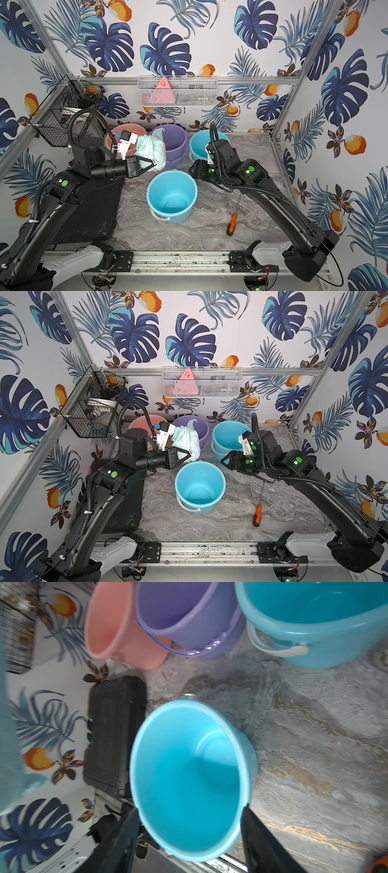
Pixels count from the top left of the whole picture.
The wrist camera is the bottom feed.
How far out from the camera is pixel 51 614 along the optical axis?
0.561 meters

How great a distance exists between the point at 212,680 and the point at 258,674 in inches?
4.57

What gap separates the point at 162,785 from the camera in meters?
0.345

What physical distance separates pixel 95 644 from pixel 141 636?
0.537ft

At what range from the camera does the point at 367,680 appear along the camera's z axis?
27.5 centimetres

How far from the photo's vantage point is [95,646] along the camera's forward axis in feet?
1.518

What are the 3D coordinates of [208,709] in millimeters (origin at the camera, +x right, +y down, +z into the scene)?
(21, -24, 236)

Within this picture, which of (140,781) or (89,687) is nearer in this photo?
(140,781)

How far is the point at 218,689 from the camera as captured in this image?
42.3 cm

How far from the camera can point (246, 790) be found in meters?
0.192

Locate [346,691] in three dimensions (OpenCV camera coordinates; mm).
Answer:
(267, -58, 288)

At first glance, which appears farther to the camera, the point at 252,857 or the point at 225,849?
the point at 225,849

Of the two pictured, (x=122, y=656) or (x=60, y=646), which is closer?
(x=122, y=656)

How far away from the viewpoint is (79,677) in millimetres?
655

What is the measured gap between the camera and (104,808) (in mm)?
694

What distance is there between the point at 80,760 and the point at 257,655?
763 millimetres

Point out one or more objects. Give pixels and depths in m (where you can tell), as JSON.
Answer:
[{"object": "pink bucket", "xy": [110, 627], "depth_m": 0.505}, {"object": "purple bucket", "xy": [186, 615]}]

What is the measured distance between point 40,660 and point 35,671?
4.2 cm
